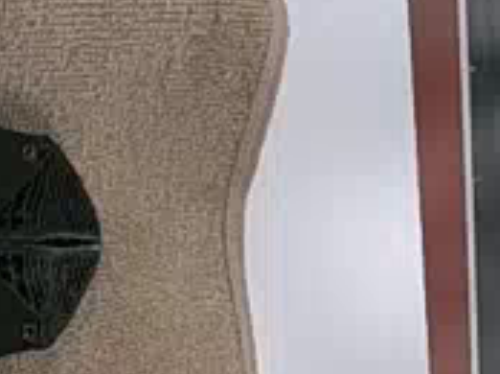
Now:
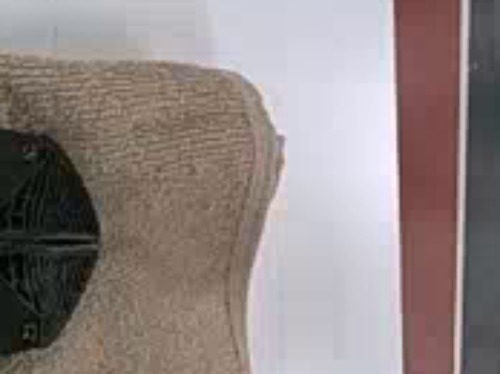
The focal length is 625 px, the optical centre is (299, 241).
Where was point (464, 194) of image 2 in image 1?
[475, 302]
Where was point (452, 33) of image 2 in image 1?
[456, 148]
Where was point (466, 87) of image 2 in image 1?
[472, 199]
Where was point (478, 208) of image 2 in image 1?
[490, 317]
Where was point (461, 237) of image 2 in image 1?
[475, 346]
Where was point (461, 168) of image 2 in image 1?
[471, 276]
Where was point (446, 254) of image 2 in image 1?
[461, 364]
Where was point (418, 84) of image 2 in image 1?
[425, 196]
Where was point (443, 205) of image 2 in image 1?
[456, 314]
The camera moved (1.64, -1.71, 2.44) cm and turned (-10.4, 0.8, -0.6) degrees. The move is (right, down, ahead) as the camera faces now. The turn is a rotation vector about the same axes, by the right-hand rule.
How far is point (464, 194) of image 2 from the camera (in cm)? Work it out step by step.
Same point in image 1: (475, 302)
Lens distortion: small
With the camera's turn undone = (475, 302) rotated by (10.4, -0.8, 0.6) degrees = (465, 190)
Disparity in y = 190 − 194 = -4 px, too small to triangulate
Estimated depth ≈ 295.5 cm
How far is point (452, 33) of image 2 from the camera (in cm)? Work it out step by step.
Same point in image 1: (456, 148)
Lens distortion: small
With the camera's turn undone = (456, 148) rotated by (10.4, -0.8, 0.6) degrees = (455, 30)
Disparity in x = 455 − 452 = 3 px, too small to triangulate
Estimated depth ≈ 254.0 cm
